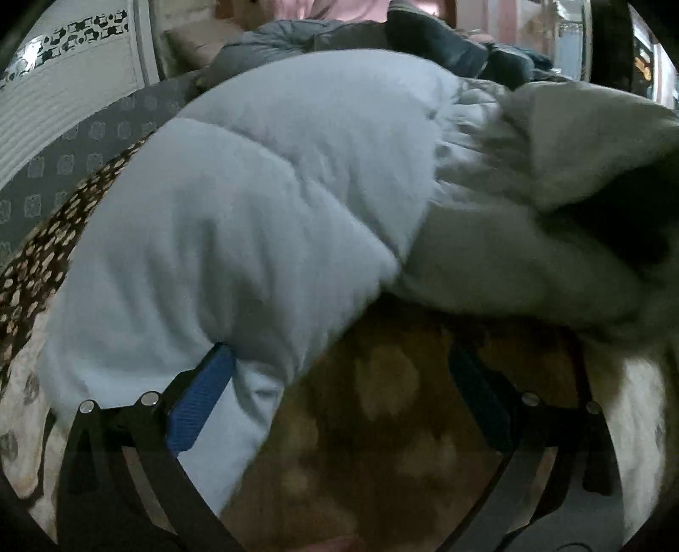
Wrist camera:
Question: Now find how far the point at (405, 400) is from the point at (466, 250). In centimetres, please. Just the number.
Answer: 9.1

Question: Do you think the point at (405, 400) or the point at (480, 262) is closer to the camera?
Answer: point at (405, 400)

Question: Depth comparison between the point at (483, 287) and the point at (495, 397): which is farther?
Answer: point at (483, 287)

Question: When you look at this photo, can you tell me which of the two, the point at (200, 412) or the point at (466, 250), is positioned farther away from the camera that took it?
Answer: point at (466, 250)

Question: Estimate the camera's range to the point at (481, 242). In centimetres, please. Just the number.
Answer: 13.8

